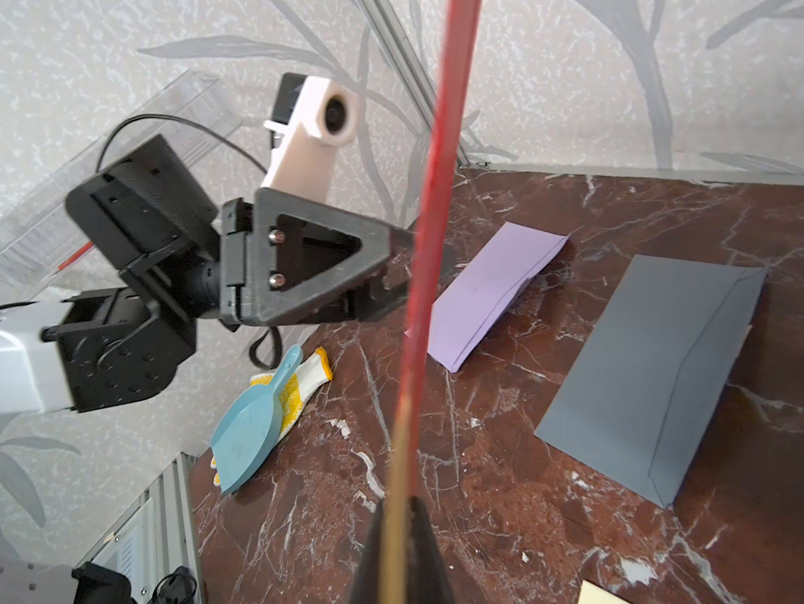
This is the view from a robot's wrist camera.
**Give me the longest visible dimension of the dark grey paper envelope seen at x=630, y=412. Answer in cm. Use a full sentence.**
Taking its longest dimension, the dark grey paper envelope seen at x=630, y=412 measures about 21.8 centimetres.

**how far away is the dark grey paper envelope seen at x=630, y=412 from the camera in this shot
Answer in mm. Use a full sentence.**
Looking through the camera, the dark grey paper envelope seen at x=630, y=412 is about 342 millimetres away.

